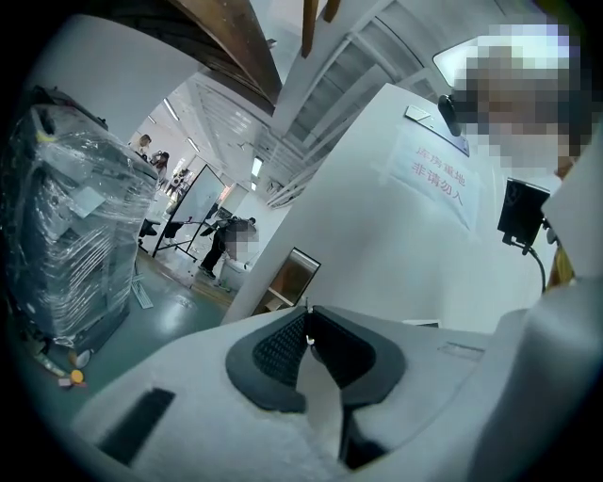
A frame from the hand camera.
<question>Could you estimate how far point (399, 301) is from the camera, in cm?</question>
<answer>25.7 cm</answer>
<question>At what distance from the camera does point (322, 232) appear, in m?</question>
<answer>0.311 m</answer>
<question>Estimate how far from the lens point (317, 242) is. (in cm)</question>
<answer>30.9 cm</answer>
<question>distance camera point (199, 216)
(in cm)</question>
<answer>208.7 cm</answer>
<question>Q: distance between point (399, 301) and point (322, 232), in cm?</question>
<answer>22.8 cm</answer>
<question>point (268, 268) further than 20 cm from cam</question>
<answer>yes</answer>
